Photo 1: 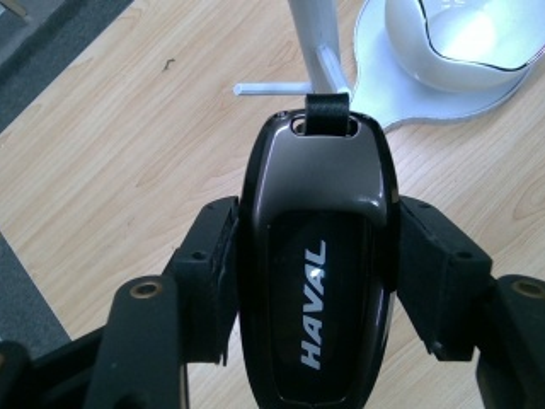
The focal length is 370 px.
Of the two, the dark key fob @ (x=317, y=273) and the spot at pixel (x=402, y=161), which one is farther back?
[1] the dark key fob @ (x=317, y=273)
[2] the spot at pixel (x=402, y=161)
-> 2
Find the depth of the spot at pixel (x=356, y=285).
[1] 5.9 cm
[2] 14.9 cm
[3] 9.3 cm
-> 3
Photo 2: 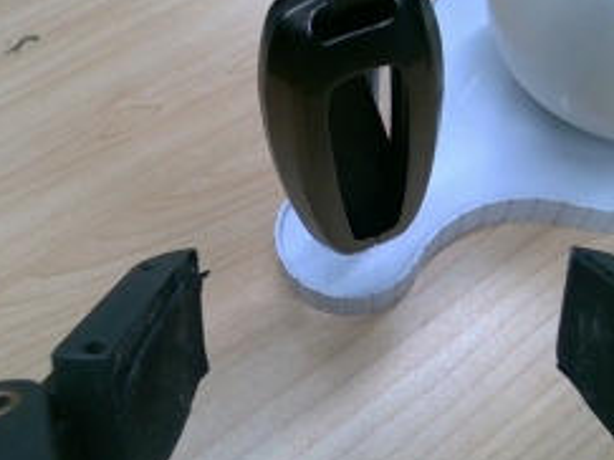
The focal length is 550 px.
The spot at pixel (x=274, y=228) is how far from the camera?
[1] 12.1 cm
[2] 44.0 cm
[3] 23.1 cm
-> 3
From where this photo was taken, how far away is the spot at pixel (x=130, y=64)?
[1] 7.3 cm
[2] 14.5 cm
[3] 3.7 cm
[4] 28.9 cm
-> 4
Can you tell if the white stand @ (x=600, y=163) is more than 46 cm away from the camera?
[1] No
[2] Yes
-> 1
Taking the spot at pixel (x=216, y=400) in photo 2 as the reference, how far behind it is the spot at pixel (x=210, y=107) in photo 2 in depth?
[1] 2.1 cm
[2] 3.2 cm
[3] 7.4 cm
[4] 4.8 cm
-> 3
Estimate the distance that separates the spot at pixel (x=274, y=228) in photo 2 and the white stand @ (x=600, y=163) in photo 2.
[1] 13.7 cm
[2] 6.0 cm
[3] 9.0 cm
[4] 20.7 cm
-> 1
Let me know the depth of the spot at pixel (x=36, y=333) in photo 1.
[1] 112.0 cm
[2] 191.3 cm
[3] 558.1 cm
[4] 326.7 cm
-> 1
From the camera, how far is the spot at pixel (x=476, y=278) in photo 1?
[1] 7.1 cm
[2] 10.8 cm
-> 1
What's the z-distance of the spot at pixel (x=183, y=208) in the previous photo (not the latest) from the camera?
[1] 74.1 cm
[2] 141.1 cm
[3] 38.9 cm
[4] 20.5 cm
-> 3
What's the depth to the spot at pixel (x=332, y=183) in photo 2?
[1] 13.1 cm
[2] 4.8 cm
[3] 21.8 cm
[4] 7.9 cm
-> 1
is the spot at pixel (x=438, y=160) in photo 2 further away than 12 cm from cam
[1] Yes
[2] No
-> 1
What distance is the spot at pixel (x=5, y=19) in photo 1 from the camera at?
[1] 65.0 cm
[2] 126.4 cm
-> 2
